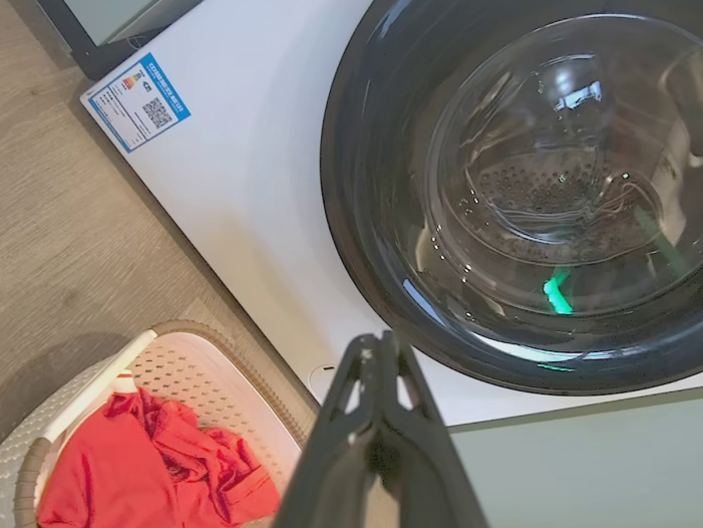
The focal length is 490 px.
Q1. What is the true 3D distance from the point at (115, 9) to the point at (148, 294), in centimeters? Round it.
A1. They're about 31 centimeters apart.

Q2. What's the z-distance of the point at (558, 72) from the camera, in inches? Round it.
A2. The point at (558, 72) sits about 17 inches away.

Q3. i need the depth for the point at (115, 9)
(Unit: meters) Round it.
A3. It's roughly 0.51 meters from the lens.

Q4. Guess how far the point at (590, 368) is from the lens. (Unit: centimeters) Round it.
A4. About 52 centimeters.

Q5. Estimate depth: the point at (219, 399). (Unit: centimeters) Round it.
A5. The point at (219, 399) sits about 52 centimeters away.

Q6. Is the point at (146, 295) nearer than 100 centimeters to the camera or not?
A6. yes

